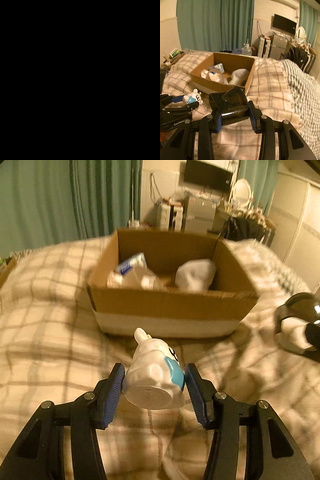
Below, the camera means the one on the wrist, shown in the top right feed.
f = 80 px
> Find the depth of the fridge @ (279, 45).
159.9 centimeters
> Looking at this photo, is the box @ (217, 85) or point (264, 125) farther from where the picture was taken?
The box @ (217, 85)
> Let me know the depth of point (189, 70).
33.2 centimeters
> Point (237, 119) is less than 16 centimeters from camera, true? Reply YES or NO.
YES
